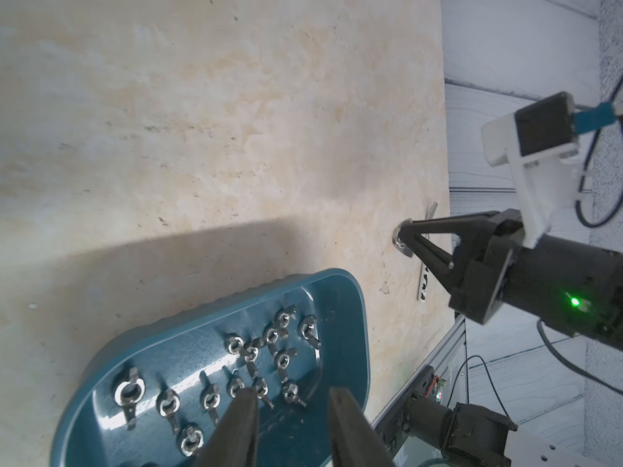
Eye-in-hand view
L/R of the spare nuts near (249, 353) w.r.t. gripper - Left.
gripper approach offset of the spare nuts near (249, 353) - 0.116m.
